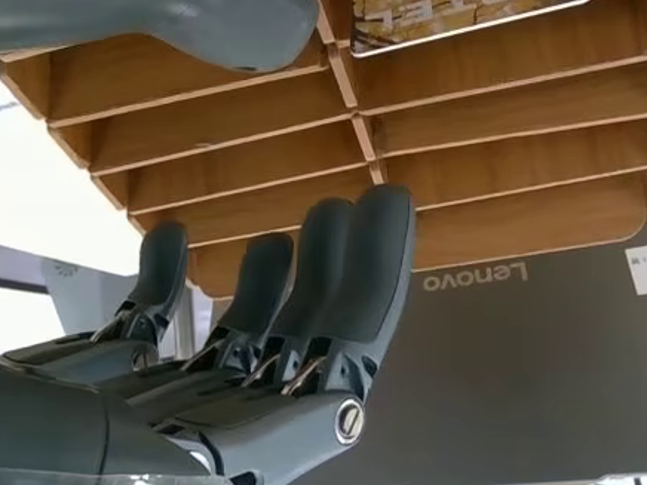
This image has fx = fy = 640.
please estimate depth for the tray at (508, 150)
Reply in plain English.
It's about 23.2 centimeters away.
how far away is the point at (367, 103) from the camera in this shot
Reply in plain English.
20.2 centimeters.
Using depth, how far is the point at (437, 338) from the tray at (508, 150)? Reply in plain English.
It's about 14.6 centimeters.
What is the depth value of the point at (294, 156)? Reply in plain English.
Roughly 23.1 centimeters.
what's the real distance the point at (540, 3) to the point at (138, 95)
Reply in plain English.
Somewhere around 12.4 centimeters.
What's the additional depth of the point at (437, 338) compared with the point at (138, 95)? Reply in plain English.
That's about 14.8 centimeters.
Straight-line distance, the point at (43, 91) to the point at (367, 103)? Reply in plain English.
I get 10.5 centimeters.
